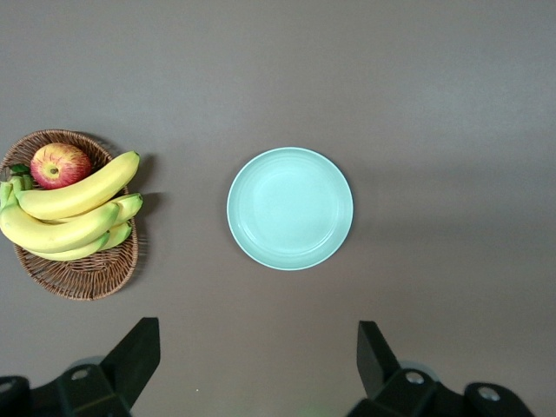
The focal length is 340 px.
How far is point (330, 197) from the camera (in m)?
0.546
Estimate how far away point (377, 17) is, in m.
0.493
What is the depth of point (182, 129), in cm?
53.3
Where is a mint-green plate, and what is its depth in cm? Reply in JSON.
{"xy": [290, 201], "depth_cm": 55.0}
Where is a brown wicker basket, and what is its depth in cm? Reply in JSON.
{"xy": [93, 277], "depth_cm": 57.6}
